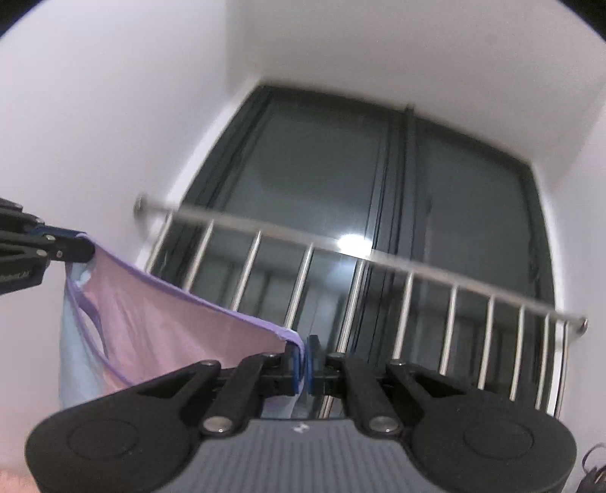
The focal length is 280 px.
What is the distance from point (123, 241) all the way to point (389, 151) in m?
0.988

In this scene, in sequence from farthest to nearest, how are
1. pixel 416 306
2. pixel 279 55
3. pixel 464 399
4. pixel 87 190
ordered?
pixel 279 55, pixel 416 306, pixel 87 190, pixel 464 399

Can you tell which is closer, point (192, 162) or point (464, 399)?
point (464, 399)

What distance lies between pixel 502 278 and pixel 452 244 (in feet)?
0.773

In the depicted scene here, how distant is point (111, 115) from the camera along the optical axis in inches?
19.89

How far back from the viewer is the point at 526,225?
0.898 metres

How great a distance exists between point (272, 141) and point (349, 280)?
643 mm

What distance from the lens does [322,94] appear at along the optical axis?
1.149 meters

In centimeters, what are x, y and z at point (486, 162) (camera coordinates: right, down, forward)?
(83.0, -50.8, 101.3)

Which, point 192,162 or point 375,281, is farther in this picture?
point 192,162

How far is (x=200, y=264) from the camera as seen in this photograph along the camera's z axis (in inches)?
29.41

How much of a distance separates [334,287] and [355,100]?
0.942m

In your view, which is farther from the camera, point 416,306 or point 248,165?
point 248,165

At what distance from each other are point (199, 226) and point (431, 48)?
1.161 metres

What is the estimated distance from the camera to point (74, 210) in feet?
1.617

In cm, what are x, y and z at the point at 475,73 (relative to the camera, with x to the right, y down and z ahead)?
(74.1, -86.5, 81.4)

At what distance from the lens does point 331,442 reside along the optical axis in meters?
0.051

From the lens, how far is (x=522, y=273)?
0.826m

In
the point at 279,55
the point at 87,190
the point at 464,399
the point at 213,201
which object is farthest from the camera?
the point at 279,55

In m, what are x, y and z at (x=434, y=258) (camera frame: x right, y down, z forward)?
(0.417, -0.051, 0.833)

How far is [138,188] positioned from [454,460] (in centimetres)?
90.6

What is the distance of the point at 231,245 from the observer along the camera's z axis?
0.782m

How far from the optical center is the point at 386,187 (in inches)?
36.43
